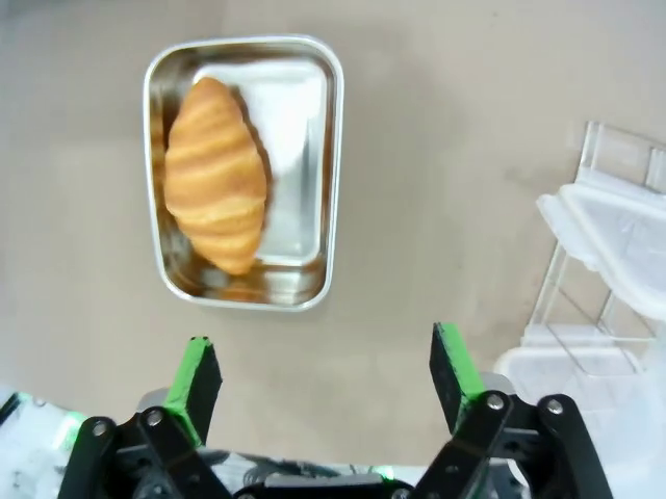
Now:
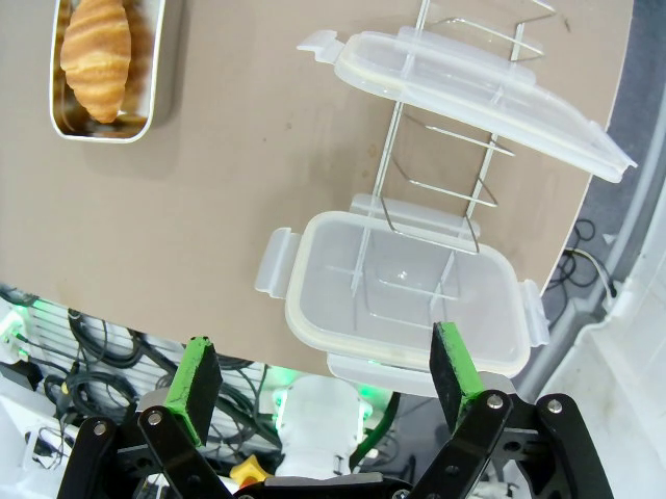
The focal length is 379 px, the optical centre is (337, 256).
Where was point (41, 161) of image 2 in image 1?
[122, 300]
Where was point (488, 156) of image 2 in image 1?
hidden
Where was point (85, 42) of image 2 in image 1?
[215, 183]
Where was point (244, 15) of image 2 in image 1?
[410, 139]
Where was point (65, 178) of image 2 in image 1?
[163, 321]
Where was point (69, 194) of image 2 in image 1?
[171, 338]
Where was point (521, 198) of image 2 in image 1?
hidden
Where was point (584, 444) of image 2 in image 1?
on the gripper
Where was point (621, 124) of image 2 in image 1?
hidden
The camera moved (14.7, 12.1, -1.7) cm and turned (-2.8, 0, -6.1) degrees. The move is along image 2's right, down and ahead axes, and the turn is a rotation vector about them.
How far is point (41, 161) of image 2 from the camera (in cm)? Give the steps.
In image 1: (122, 300)
Lens distortion: too large to triangulate
Depth ≈ 35.2 cm
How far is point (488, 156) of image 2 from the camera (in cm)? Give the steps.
In image 1: hidden, so can't triangulate
Depth ≈ 32.6 cm
